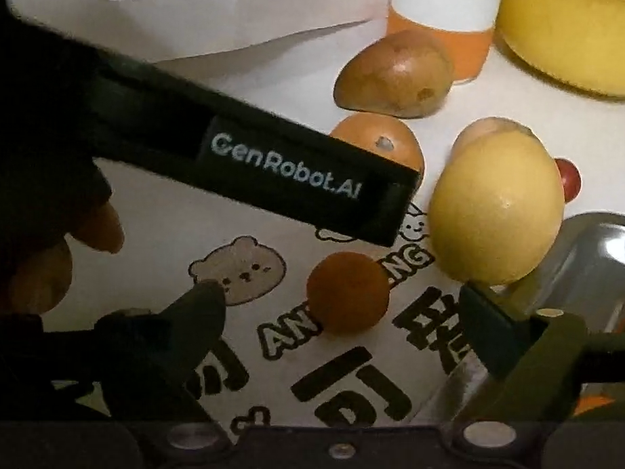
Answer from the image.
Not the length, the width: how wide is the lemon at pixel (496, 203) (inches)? 2.1
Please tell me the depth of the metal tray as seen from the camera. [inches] 8.6
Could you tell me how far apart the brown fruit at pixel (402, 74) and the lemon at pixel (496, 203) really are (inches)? 5.0
